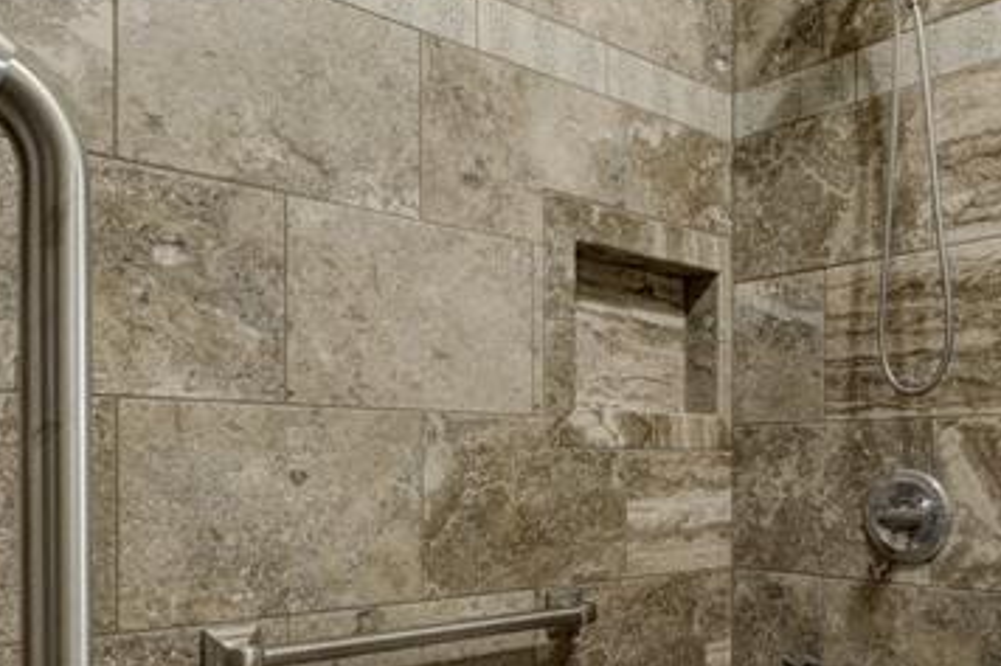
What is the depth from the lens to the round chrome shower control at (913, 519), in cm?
173.1
